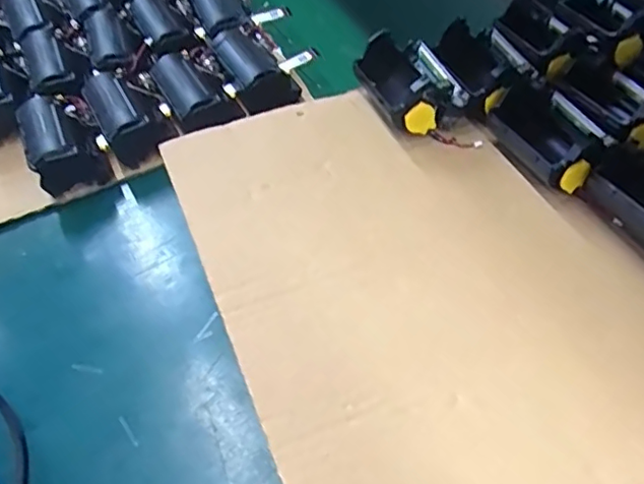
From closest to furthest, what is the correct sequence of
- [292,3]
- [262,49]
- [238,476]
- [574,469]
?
[574,469], [238,476], [262,49], [292,3]

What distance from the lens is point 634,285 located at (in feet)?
1.076

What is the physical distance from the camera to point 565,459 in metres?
0.274

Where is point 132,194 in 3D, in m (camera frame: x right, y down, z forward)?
(-0.138, -0.034, 0.432)

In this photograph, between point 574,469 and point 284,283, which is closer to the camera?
point 574,469

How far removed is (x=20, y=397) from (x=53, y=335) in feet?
0.138

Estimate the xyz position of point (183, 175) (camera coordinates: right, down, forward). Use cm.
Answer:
(-8.5, -4.1, 36.5)

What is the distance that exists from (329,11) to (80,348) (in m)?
0.364

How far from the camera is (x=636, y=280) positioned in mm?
330

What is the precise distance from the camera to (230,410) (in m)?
0.339

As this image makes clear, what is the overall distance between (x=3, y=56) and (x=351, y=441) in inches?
15.60

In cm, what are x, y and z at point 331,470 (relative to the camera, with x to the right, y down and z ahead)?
(0.4, 10.2, 26.6)

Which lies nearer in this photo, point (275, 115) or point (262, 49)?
point (275, 115)

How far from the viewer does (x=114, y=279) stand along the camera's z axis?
1.296 ft

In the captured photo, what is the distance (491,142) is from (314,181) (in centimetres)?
12.0

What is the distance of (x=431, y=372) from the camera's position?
293mm

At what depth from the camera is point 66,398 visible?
0.351 m

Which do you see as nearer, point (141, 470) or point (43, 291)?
point (141, 470)

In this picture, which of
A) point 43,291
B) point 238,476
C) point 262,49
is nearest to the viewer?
point 238,476

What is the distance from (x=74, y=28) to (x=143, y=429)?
1.057 ft

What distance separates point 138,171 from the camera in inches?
17.15

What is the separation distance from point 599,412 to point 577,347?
3.4 cm

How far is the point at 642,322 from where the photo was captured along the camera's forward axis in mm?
314
